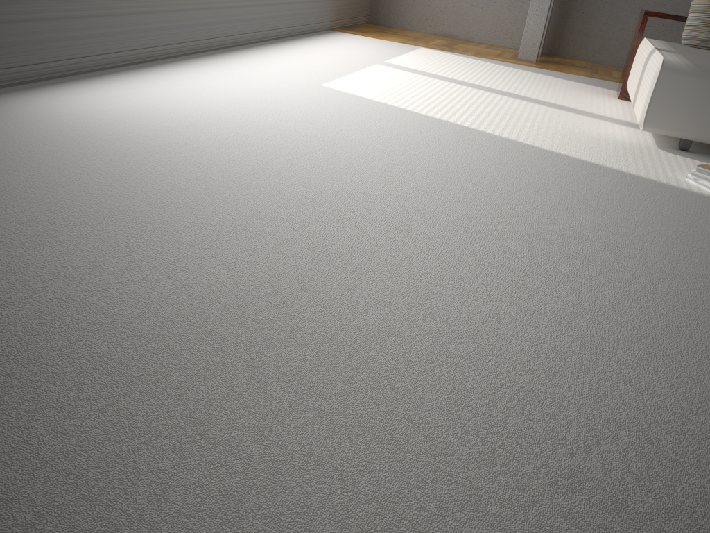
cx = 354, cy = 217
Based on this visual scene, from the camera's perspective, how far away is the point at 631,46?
5.14 m

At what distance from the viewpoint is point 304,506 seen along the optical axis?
103 centimetres

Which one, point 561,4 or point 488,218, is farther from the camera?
point 561,4

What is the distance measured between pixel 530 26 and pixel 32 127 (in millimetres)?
5367

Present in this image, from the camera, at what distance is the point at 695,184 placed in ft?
10.2

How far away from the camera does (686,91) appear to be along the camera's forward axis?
3.55 meters

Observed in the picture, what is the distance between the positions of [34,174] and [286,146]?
1.06 meters

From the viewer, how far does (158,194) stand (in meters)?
2.12

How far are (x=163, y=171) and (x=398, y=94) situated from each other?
222 centimetres

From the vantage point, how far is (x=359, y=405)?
4.18 ft

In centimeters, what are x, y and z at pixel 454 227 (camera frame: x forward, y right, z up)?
(220, 36, -4)

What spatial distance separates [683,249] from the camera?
90.2 inches

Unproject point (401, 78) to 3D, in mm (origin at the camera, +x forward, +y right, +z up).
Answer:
(4749, 363, 1079)

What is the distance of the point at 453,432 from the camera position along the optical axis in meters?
1.24

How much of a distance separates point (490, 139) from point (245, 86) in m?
1.53

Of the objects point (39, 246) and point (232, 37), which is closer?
point (39, 246)

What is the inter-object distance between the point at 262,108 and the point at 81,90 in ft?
3.09

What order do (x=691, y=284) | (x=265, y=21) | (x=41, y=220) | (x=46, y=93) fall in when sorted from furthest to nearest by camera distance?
(x=265, y=21)
(x=46, y=93)
(x=691, y=284)
(x=41, y=220)

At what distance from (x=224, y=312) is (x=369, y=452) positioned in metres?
0.55

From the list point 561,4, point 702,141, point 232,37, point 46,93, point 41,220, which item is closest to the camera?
point 41,220

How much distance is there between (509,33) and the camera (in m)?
7.53

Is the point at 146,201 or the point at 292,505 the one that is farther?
the point at 146,201

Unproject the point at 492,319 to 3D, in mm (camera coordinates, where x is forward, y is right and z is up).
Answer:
(1655, 372, -276)
